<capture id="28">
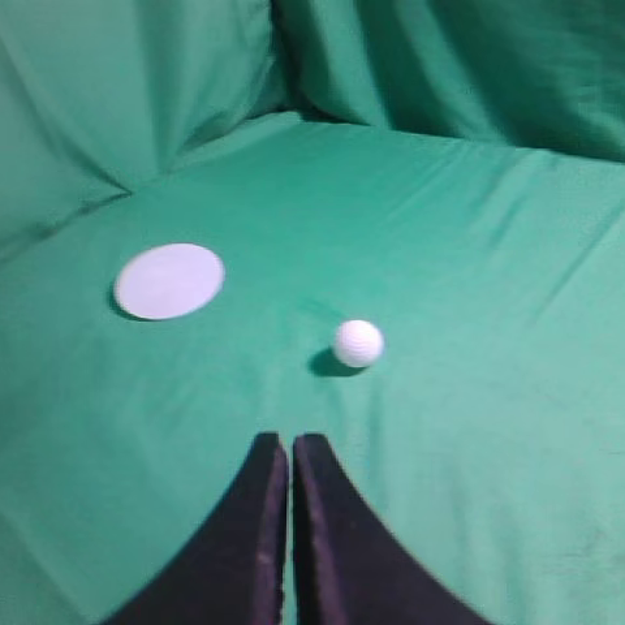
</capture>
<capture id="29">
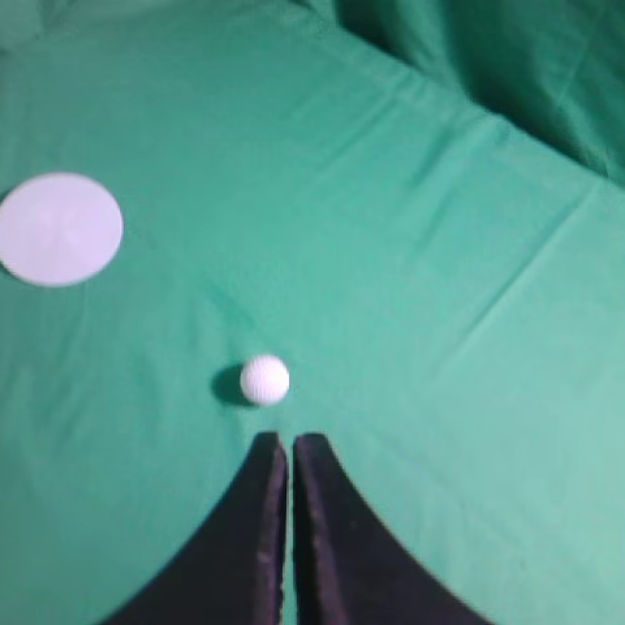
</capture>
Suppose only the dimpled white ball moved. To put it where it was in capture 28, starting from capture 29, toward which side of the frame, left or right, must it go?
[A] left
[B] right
[B]
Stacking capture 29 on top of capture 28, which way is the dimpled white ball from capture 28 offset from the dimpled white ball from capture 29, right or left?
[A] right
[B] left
[A]
